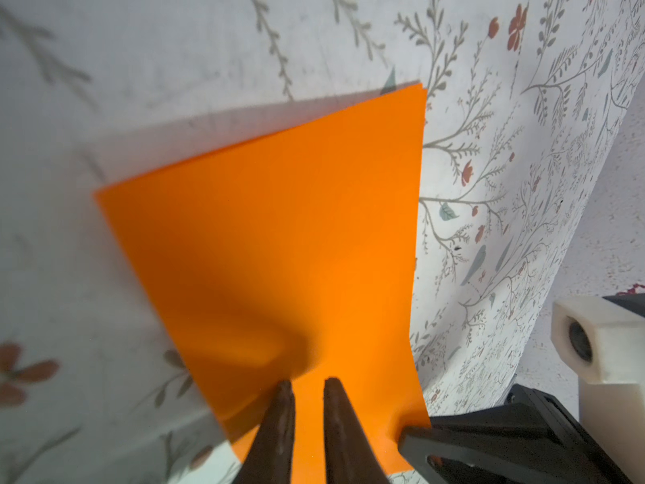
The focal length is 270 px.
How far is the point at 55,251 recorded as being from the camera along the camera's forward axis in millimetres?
44

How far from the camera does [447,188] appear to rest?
0.421 feet

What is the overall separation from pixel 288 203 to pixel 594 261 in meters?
0.686

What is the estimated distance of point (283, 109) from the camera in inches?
2.46

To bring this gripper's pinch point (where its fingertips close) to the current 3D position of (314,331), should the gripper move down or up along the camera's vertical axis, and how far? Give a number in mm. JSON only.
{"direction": "up", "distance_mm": 21}

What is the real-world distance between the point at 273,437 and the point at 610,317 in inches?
6.07

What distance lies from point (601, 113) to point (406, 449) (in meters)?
0.386

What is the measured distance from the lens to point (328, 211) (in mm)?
82

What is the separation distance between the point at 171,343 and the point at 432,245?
0.388ft

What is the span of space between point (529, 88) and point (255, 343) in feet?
0.618

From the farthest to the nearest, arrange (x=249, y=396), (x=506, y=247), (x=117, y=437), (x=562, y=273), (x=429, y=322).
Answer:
(x=562, y=273) → (x=506, y=247) → (x=429, y=322) → (x=249, y=396) → (x=117, y=437)

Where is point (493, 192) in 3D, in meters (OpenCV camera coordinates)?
(0.104, -0.029, 0.169)

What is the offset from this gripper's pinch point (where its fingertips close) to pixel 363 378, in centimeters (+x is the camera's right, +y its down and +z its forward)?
(2.3, 1.0, 3.5)

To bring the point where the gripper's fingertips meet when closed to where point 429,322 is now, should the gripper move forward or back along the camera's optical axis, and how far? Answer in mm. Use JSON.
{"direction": "forward", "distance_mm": 74}

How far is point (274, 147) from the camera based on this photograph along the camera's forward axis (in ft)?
0.210

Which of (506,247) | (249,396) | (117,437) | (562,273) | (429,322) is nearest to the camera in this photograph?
(117,437)

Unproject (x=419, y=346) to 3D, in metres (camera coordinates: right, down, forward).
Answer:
(0.059, 0.061, 0.171)

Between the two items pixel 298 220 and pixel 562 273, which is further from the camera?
pixel 562 273

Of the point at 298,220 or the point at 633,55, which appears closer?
the point at 298,220

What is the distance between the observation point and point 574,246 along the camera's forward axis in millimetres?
538

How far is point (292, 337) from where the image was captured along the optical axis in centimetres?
8.8

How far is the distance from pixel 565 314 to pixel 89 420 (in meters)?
0.196

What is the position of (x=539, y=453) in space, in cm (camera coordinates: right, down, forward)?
(11.0, 10.0, 14.3)

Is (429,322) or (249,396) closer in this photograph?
(249,396)

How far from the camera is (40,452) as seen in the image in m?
0.052

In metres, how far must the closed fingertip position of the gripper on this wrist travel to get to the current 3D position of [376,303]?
0.043

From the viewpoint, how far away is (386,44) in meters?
0.077
